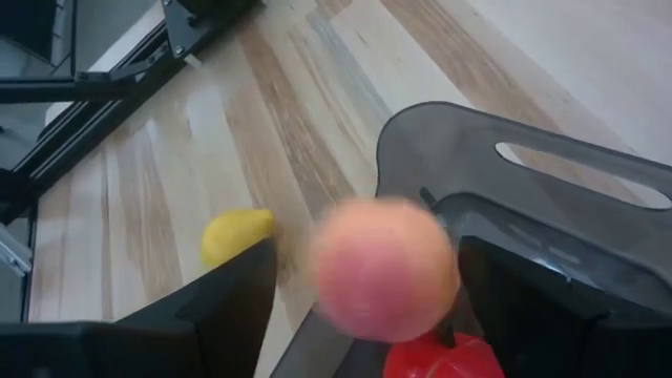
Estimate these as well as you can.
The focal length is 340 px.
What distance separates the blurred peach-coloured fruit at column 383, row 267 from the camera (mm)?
Around 80 millimetres.

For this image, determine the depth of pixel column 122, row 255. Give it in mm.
Around 335 millimetres.

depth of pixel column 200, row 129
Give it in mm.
Around 342 millimetres.

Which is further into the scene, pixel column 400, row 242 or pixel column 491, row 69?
Pixel column 491, row 69.

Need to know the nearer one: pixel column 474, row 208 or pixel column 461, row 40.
Pixel column 474, row 208.

